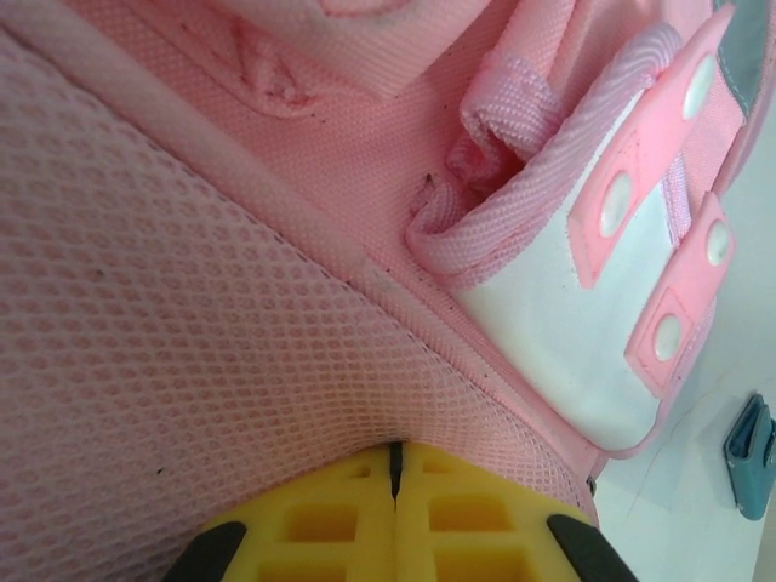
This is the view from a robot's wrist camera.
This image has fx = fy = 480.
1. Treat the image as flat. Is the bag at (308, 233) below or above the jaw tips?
Above
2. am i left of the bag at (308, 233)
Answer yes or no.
No
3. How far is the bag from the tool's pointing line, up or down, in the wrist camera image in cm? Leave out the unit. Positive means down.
-4.9
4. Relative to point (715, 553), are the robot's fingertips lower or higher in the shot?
Higher
